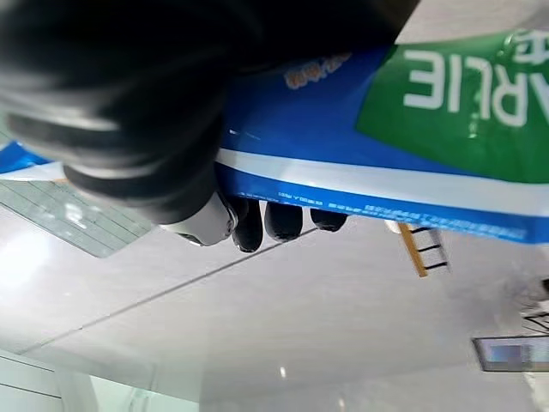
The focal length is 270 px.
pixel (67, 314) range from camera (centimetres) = 89.9
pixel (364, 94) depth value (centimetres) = 8.0
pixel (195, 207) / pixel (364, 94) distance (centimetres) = 6.5
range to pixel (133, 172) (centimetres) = 7.0
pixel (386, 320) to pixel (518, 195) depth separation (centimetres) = 80.1
